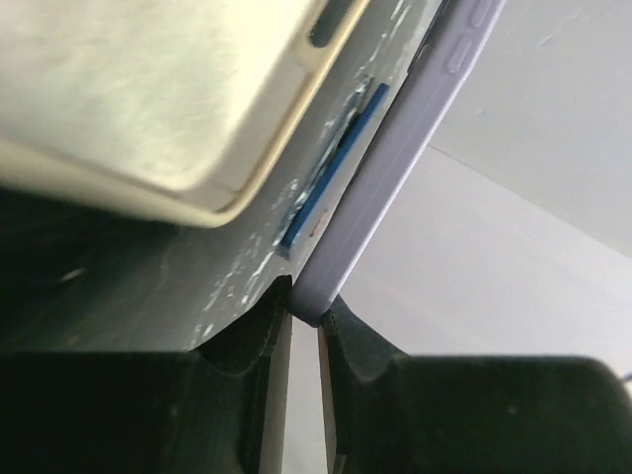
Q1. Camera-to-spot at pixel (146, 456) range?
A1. Around 0.029 meters.

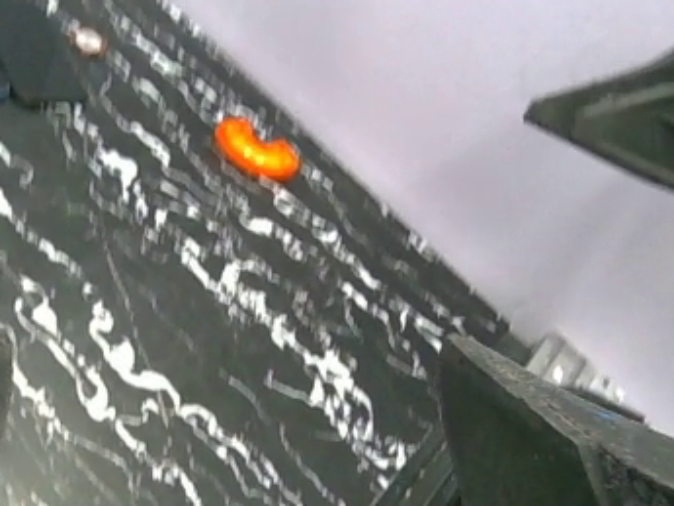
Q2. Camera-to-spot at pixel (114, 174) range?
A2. Around 0.647 meters.

